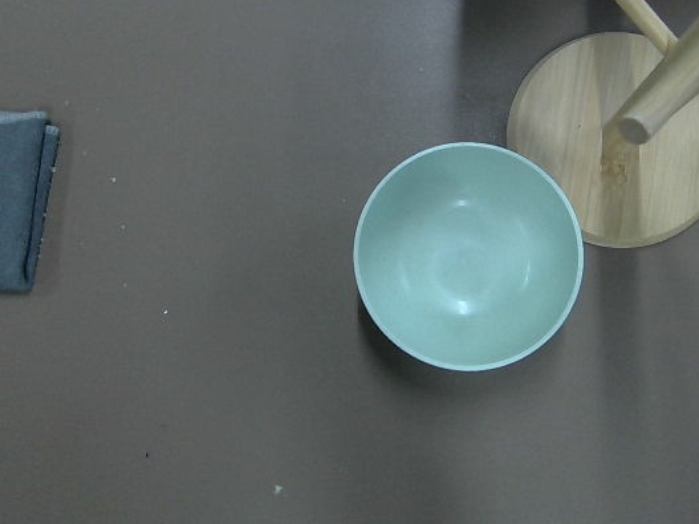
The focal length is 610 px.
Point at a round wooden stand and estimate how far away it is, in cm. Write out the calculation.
Position in the image: (638, 198)
Edges: (557, 51), (695, 219)
Size in pixels = √((695 − 557)² + (219 − 51)²) = 217 px
Actual size ≈ 14.6 cm
Distance = focal length × actual size ÷ size in pixels = 610 × 14.6 ÷ 217 = 41.0 cm
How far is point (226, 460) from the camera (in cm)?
39.7
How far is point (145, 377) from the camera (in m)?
0.41
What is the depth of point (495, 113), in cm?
43.2
